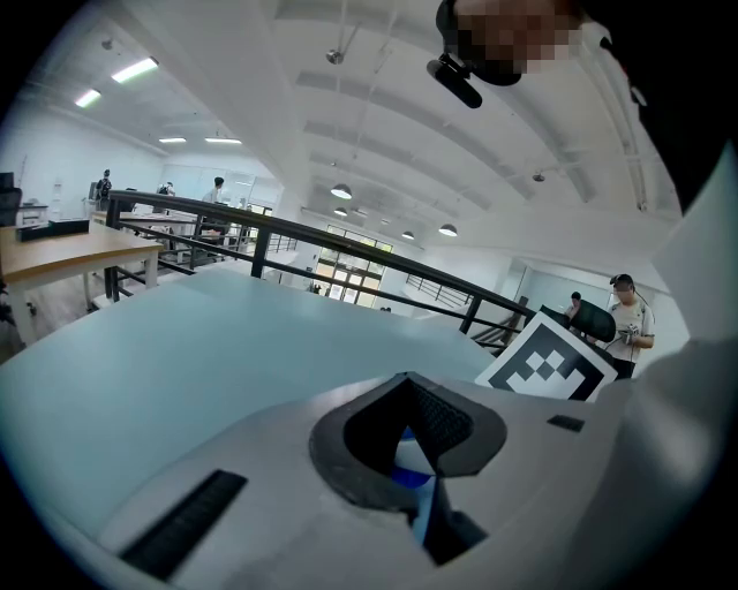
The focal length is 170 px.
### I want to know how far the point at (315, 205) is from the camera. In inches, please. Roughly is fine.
Approximately 262 in.

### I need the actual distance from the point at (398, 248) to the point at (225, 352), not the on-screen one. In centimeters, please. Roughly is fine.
About 735 cm.

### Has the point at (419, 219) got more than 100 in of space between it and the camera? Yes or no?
Yes

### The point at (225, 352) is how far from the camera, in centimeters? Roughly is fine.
Roughly 24 cm from the viewpoint.

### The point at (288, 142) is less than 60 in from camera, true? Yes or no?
No

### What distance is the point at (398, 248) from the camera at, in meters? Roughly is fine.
The camera is 7.18 m from the point at (398, 248).

